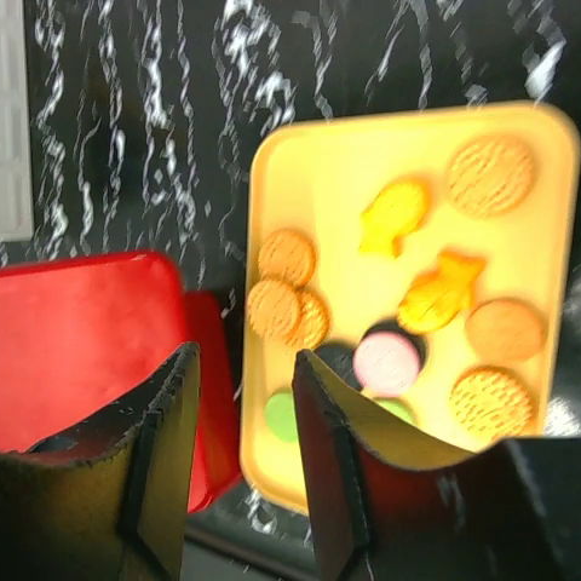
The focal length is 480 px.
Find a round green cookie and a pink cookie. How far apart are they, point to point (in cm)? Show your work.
Round green cookie: pixel (280, 408), depth ≈ 39.3 cm
Pink cookie: pixel (386, 360), depth ≈ 33.0 cm
Offset across the image ≈ 8.5 cm
Depth offset = 39.3 - 33.0 = 6.3 cm
Distance = √(offset across the image² + depth offset²) = √(8.5² + 6.3²) = 10.6 cm
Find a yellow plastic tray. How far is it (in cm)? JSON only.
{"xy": [317, 172], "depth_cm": 36.3}
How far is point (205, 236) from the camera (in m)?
0.434
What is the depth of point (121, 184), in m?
0.488
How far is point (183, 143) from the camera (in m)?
0.438
